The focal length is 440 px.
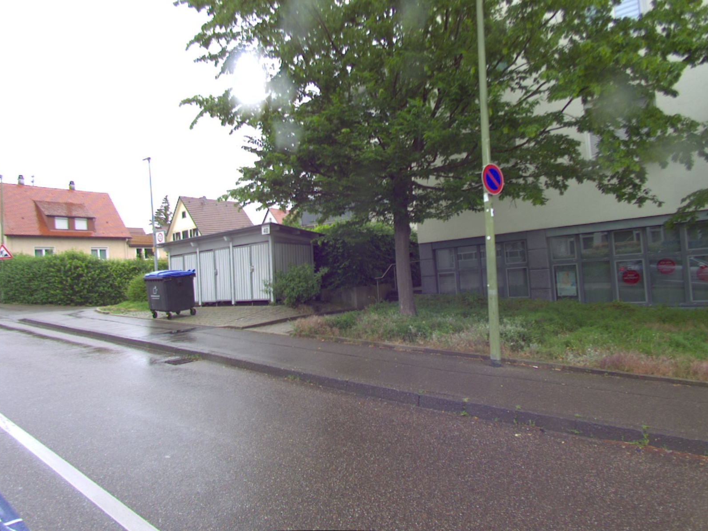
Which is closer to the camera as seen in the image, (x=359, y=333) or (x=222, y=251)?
(x=359, y=333)

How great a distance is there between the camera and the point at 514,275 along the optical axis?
1231 centimetres

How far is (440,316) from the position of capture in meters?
8.60

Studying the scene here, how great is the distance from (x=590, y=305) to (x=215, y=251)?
12476 mm

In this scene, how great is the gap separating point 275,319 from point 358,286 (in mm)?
3930

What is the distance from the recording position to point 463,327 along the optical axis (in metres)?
7.64

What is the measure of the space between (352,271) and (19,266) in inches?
677

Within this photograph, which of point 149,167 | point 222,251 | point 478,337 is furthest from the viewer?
point 149,167

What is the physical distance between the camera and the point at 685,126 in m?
6.24

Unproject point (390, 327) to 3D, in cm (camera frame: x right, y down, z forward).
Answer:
(67, 111, 826)

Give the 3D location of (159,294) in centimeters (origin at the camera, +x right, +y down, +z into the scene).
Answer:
(-527, 78, 1169)

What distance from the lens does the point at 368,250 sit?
1397 cm

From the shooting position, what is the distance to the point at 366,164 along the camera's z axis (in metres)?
8.02

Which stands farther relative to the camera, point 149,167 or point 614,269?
point 149,167

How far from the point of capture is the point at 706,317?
8.30m

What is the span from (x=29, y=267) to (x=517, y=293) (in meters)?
21.2

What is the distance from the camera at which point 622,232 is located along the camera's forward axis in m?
10.8

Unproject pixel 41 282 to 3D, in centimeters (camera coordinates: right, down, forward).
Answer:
(-1471, 78, 1991)

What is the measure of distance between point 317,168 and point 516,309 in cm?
517

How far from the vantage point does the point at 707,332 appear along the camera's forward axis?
663 cm

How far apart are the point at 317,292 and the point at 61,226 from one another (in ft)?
123

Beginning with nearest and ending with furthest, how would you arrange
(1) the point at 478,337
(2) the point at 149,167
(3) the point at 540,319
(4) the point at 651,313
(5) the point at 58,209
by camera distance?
(1) the point at 478,337 → (3) the point at 540,319 → (4) the point at 651,313 → (2) the point at 149,167 → (5) the point at 58,209

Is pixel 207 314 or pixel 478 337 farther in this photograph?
pixel 207 314
